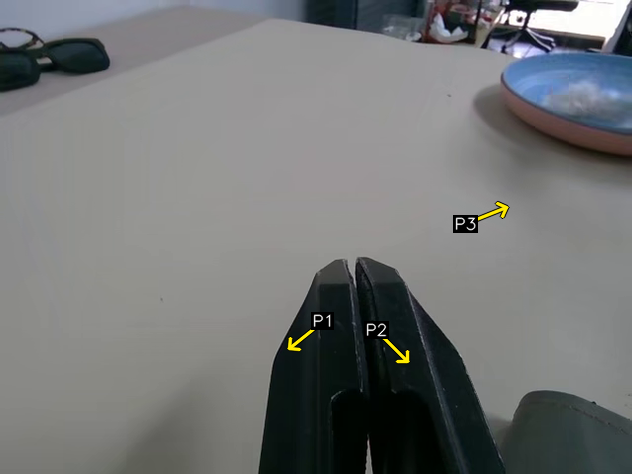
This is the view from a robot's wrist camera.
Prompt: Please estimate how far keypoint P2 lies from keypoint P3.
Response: Approximately 23.3 cm.

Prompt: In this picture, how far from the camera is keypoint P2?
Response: Its depth is about 6.1 cm.

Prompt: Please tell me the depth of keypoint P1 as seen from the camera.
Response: It's 7.0 cm away.

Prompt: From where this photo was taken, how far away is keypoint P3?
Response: Approximately 26.1 cm.

